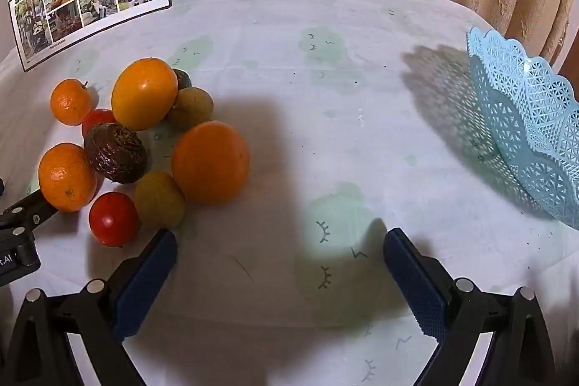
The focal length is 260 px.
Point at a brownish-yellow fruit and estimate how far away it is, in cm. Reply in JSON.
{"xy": [193, 106], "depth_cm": 14.4}
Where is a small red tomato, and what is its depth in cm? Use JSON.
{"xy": [114, 219], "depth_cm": 9.8}
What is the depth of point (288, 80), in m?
0.183
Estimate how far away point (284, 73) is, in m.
0.190
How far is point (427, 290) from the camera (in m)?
0.065
